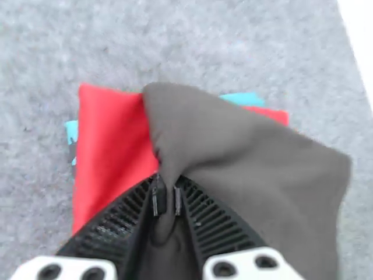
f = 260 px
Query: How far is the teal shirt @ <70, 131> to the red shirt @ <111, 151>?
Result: roughly 0.038 m
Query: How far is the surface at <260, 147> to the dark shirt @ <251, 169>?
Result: roughly 0.017 m
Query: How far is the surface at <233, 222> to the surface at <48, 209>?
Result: roughly 0.111 m
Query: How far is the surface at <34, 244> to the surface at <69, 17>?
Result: roughly 0.148 m
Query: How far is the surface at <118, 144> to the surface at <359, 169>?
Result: roughly 0.337 m
